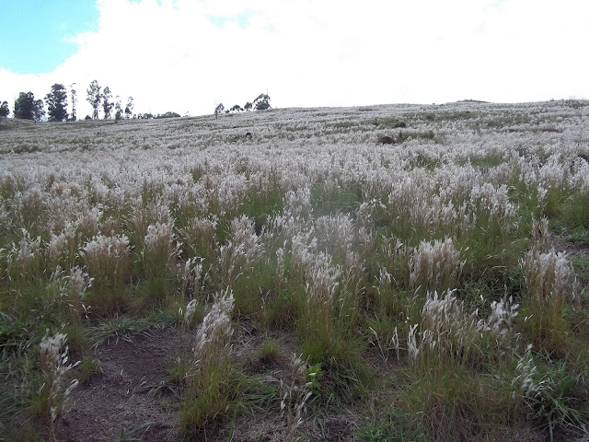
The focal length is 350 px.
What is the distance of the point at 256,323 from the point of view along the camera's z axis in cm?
285

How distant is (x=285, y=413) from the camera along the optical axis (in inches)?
83.2

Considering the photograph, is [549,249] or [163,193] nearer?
[549,249]

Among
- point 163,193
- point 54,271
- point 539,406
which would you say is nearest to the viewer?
point 539,406

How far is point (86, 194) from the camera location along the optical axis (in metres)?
6.07

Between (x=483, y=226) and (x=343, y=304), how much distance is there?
7.71 ft

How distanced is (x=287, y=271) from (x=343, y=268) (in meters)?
0.56

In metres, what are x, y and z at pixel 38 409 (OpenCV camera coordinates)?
(-1.42, 1.04, 1.93)

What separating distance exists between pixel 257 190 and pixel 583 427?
5205 mm

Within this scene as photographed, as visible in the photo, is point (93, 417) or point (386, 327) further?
point (386, 327)

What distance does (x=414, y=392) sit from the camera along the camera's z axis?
2053 mm

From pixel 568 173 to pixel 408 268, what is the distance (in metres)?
4.37

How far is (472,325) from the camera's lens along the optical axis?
92.7 inches

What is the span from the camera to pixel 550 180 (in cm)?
538

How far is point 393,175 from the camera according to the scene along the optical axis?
6.54 meters

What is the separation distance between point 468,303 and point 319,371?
1.54 metres

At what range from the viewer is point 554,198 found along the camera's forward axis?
4.88 meters

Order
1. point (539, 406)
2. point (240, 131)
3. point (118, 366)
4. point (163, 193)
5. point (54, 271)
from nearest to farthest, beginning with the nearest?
1. point (539, 406)
2. point (118, 366)
3. point (54, 271)
4. point (163, 193)
5. point (240, 131)

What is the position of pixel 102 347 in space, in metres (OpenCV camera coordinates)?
(-1.46, 0.97, 2.67)

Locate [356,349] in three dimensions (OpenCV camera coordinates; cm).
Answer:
(44, 91, 248)

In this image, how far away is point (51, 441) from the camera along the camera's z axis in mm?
1862

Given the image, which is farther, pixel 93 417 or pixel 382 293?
pixel 382 293

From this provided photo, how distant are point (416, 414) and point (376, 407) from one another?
262 millimetres
